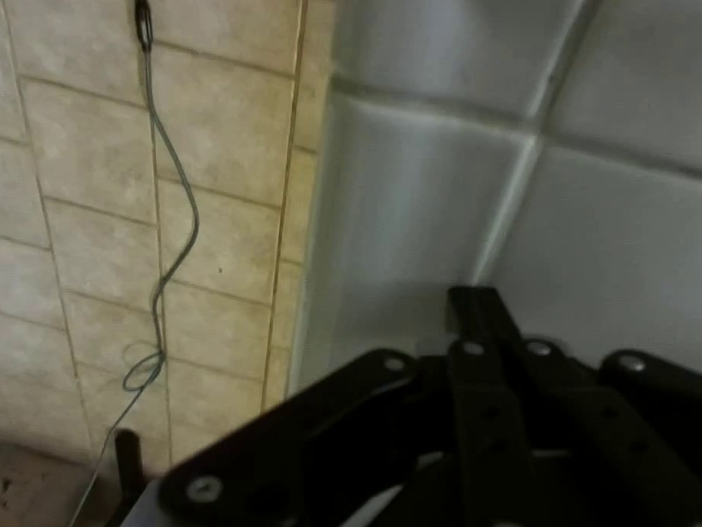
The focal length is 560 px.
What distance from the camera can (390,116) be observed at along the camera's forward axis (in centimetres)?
13.7

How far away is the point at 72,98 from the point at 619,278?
53.13 inches

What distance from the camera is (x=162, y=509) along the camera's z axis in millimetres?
80

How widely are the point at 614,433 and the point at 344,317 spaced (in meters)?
0.102

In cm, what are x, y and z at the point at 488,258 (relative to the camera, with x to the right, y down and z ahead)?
(3.9, -0.1, 15.9)

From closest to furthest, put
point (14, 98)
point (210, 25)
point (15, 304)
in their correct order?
point (210, 25) < point (14, 98) < point (15, 304)

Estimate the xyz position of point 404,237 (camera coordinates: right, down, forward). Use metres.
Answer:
(0.015, -0.007, 0.158)

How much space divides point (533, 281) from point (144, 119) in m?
1.244

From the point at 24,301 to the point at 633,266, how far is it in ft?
6.155

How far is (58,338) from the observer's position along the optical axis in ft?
5.819

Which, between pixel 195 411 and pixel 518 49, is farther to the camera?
pixel 195 411

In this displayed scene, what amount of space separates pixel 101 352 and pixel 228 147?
2.933 feet

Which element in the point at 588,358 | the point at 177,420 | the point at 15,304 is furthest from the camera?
the point at 177,420

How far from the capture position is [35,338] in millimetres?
1797

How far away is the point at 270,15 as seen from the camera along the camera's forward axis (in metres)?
1.061

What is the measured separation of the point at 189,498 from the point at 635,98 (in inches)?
4.82

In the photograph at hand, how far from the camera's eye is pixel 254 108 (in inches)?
46.49

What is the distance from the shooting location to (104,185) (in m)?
1.386

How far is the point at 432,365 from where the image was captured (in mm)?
129

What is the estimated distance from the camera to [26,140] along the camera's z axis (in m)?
1.356

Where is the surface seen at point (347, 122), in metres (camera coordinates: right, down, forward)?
(-0.001, -0.035, 0.141)

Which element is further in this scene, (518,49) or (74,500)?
(74,500)

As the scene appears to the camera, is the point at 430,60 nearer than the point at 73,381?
Yes
